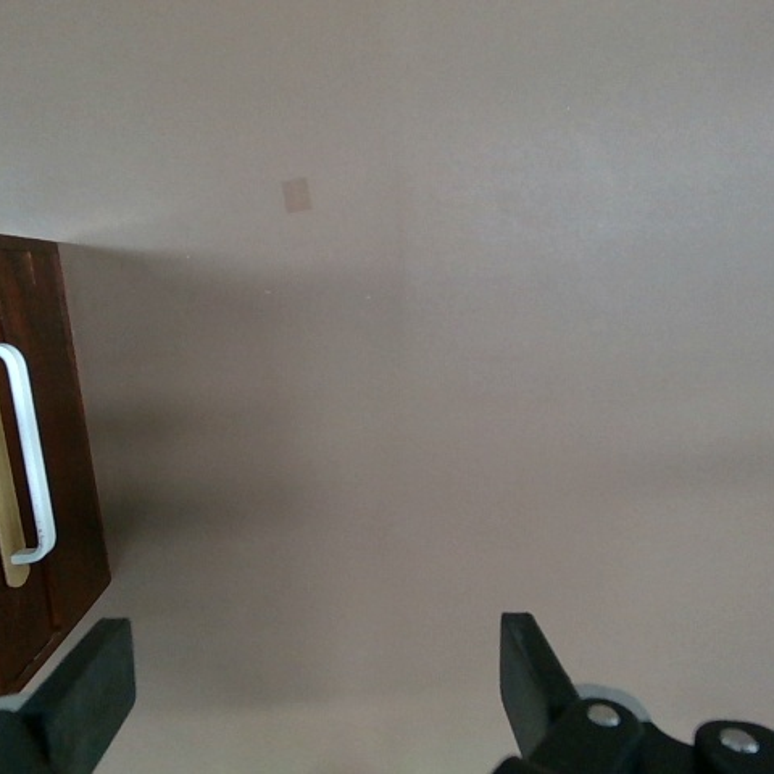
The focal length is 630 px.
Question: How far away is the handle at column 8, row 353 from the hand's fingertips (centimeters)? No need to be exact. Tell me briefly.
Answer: Looks like 38 cm.

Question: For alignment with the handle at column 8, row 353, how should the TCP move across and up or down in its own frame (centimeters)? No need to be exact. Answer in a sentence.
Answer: You'd move 24 cm to the left and 3 cm up.

